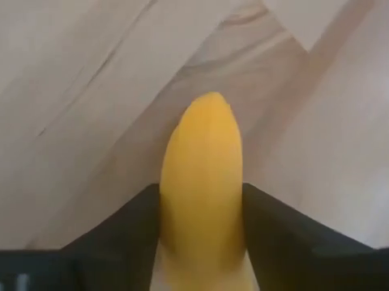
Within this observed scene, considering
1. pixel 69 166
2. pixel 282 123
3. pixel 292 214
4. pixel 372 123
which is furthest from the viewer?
pixel 372 123

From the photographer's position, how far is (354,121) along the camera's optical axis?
15.3 cm

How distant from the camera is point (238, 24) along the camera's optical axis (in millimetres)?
130

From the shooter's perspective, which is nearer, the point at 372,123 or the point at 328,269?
the point at 328,269

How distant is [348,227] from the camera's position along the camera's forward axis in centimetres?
14.8

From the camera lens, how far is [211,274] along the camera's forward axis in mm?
93

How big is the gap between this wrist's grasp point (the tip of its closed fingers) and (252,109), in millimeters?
49

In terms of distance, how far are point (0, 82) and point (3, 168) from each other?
0.032 metres

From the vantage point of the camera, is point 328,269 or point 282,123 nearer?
point 328,269

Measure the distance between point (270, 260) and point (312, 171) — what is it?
77 mm

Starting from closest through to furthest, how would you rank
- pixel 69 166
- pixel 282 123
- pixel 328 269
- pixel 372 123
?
1. pixel 328 269
2. pixel 69 166
3. pixel 282 123
4. pixel 372 123

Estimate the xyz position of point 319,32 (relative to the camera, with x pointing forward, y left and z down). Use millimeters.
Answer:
(147, -67, -62)

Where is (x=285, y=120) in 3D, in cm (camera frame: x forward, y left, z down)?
(13.7, -4.6, -1.3)

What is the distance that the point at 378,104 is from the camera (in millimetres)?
160

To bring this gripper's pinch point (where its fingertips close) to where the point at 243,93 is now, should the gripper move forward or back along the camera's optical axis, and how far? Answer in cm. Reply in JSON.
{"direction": "forward", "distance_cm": 2.0}

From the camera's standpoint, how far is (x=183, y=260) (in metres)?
0.093

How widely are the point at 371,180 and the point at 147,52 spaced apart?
0.141m

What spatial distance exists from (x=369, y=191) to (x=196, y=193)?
116mm

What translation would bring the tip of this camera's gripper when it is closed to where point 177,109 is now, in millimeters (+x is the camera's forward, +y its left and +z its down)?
(7, 10, -35)

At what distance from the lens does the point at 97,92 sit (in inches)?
4.15

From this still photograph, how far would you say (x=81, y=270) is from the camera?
0.117ft

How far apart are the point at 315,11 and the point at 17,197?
171 mm

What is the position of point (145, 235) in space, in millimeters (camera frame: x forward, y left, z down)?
(76, 14, 26)

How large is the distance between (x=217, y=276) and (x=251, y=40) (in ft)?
0.353

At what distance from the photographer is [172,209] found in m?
0.094

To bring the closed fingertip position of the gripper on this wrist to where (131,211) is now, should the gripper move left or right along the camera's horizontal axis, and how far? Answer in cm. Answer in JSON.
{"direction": "left", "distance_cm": 2.2}
